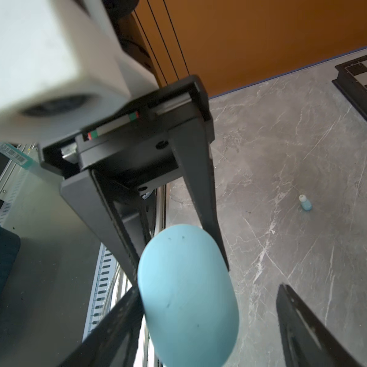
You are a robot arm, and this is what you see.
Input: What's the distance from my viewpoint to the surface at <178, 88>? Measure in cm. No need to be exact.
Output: Around 12 cm
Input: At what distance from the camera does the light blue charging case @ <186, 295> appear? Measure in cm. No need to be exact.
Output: Around 9 cm
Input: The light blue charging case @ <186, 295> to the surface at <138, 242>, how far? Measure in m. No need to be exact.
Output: Around 0.07 m
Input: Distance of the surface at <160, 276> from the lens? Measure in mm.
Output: Around 95 mm
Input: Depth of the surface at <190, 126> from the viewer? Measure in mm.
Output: Around 112 mm
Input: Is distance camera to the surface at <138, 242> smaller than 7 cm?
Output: No
